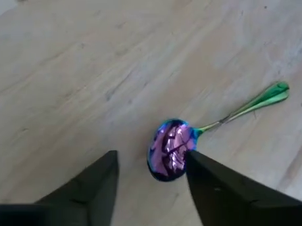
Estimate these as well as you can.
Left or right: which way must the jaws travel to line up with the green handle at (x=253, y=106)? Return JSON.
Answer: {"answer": "right"}
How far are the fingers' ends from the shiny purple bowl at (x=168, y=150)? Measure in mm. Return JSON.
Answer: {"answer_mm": 13}
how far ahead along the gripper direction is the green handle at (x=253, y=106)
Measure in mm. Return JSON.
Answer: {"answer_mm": 43}
